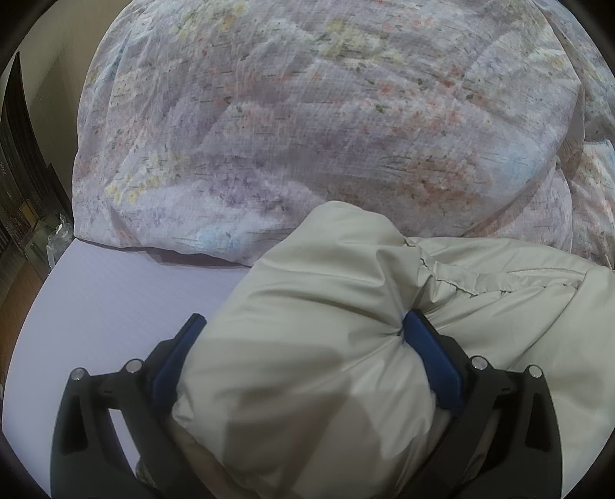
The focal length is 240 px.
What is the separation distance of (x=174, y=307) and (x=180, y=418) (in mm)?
102

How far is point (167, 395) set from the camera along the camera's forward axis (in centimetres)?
6.3

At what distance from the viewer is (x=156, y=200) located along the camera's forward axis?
151mm

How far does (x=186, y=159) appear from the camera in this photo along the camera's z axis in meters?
0.140

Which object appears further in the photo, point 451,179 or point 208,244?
point 208,244

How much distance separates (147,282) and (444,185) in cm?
22.3

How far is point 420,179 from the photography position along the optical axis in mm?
112

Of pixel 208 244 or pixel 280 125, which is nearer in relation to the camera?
pixel 280 125

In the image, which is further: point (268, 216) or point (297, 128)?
point (268, 216)

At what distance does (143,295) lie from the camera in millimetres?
154

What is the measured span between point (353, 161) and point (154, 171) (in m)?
0.146

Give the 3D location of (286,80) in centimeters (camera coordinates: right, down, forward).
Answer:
(-1.1, -9.0, 10.1)

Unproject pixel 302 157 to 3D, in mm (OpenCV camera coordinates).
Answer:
(-2, -52, 124)

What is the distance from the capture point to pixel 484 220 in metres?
0.111

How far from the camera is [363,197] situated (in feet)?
0.418

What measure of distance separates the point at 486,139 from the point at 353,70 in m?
0.083

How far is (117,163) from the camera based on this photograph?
0.485 feet
